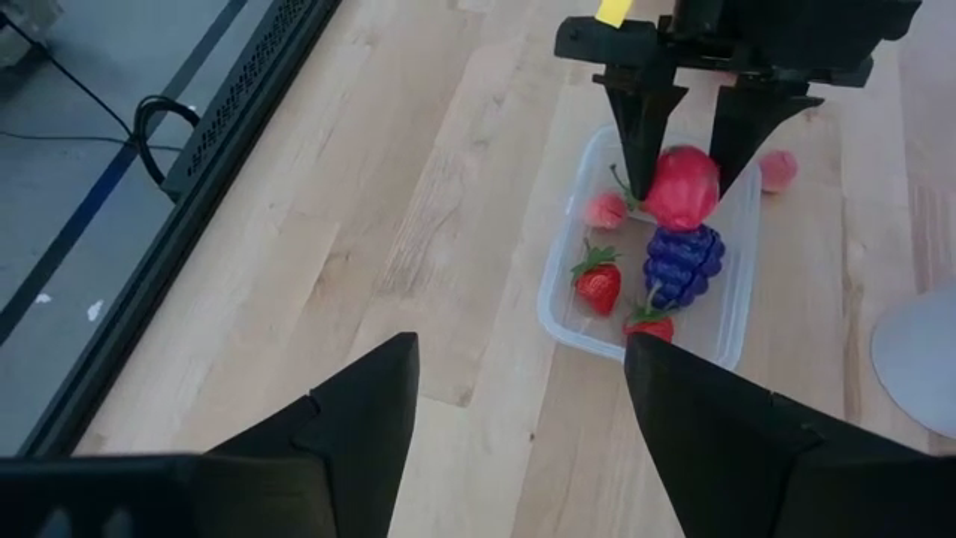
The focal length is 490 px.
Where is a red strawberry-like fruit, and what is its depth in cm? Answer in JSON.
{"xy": [595, 274], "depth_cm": 33.1}
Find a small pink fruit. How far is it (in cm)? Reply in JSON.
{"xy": [605, 211], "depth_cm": 35.7}
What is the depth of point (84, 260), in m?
1.392
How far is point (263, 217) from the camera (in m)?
0.402
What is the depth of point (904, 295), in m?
0.339
